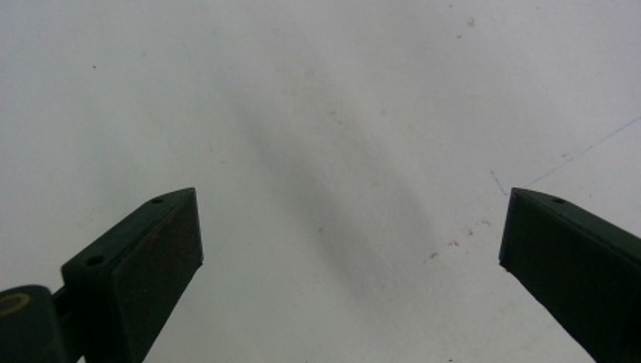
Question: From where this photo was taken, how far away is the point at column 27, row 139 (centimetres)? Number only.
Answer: 16.6

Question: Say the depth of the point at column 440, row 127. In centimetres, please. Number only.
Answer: 15.7

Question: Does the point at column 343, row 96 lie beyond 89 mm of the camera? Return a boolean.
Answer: True

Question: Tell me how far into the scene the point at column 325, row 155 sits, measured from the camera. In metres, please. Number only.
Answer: 0.161

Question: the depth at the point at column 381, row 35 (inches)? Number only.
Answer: 6.1

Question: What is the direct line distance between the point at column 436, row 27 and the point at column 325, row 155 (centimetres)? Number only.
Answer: 7.9

